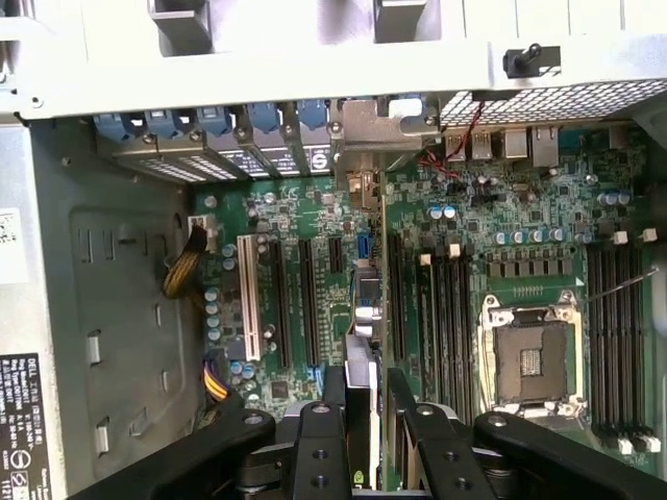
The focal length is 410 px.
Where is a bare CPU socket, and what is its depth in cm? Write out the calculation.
Location: (532, 358)
Edge pixels: (530, 326), (534, 401)
Apparent size = sqrt((534 - 530)**2 + (401 - 326)**2) = 75 px
Actual size ~ 5.5 cm
Distance = focal length * actual size / apparent size = 410 * 5.5 / 75 = 30.1 cm
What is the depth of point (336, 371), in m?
0.14
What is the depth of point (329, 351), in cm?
29.3
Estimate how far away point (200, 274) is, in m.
0.29
